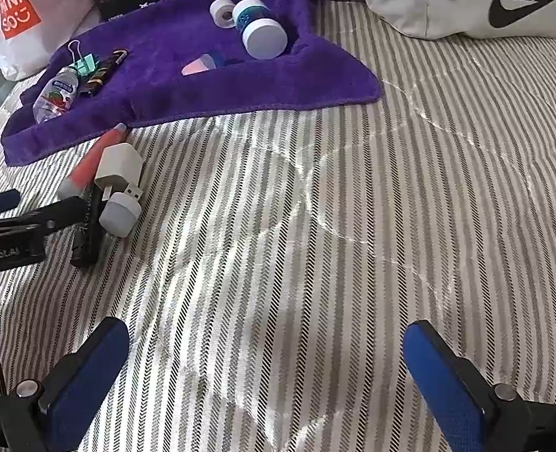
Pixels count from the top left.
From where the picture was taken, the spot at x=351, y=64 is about 208 millimetres away.
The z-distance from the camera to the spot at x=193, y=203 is 197 millimetres.
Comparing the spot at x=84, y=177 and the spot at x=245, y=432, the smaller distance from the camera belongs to the spot at x=245, y=432.
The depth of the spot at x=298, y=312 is 155 millimetres.
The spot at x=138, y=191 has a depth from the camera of 201 millimetres.
